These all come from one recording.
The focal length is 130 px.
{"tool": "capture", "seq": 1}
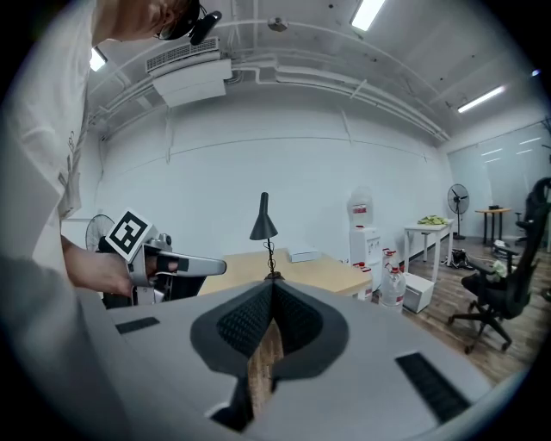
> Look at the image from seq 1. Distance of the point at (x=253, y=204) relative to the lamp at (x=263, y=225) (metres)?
0.90 metres
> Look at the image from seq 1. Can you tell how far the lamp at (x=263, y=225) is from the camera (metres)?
0.63 metres
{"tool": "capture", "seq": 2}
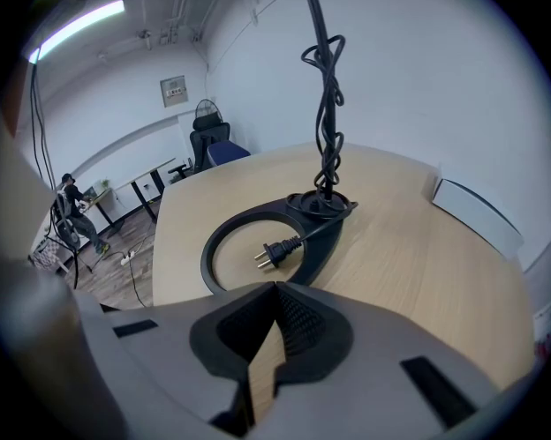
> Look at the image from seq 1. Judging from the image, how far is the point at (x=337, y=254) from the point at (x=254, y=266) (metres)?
1.15 metres
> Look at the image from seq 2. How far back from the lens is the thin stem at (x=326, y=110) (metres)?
0.12 metres
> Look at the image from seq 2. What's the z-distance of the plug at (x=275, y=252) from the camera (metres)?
0.14 metres
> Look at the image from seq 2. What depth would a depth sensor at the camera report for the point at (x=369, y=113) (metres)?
0.53 metres
